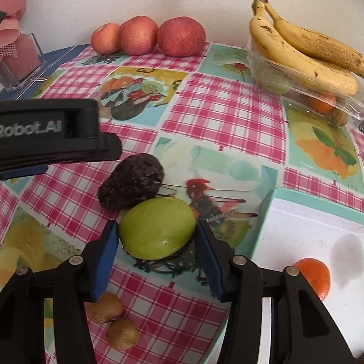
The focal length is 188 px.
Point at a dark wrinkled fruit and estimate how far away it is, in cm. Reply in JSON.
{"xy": [132, 185], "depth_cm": 13.1}
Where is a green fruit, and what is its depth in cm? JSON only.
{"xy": [158, 231], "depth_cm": 10.5}
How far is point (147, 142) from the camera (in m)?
0.176
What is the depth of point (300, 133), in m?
0.150
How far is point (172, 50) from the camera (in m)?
0.241
